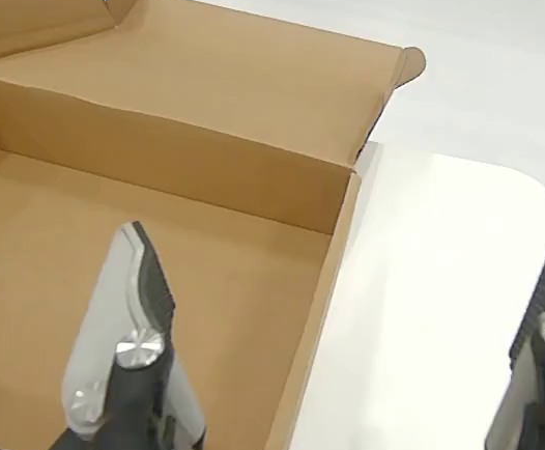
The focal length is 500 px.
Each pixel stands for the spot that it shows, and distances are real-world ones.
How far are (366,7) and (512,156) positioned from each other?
970mm

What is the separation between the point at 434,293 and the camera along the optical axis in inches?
13.46

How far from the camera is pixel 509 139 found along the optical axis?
1544 millimetres

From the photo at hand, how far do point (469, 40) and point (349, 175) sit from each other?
189.2cm

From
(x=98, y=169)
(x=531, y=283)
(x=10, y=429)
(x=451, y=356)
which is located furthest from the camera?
(x=98, y=169)

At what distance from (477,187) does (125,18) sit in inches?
16.19

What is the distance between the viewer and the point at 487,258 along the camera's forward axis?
36.1cm

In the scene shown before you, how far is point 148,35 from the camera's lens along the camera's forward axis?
49.3 centimetres

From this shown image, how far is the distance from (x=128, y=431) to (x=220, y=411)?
8.59 inches

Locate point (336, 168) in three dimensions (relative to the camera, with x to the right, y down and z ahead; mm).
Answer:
(47, -38, 334)

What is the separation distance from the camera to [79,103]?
366 millimetres

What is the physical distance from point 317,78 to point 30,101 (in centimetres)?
24.7

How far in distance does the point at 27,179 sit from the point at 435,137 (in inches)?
54.31

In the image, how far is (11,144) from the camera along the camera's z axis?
1.351ft

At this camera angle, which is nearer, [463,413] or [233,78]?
[463,413]

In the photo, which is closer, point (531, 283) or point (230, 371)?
point (230, 371)

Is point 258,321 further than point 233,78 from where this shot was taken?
No

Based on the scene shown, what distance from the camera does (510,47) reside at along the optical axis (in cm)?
189.1

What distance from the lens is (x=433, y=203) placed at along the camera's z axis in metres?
0.40

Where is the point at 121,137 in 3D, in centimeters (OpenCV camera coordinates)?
(-10.6, -6.4, 37.4)

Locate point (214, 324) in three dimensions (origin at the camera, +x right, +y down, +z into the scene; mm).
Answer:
(-33, 63, 323)

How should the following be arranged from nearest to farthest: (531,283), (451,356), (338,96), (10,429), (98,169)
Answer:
(10,429)
(451,356)
(531,283)
(98,169)
(338,96)

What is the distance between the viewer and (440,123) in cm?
159.2
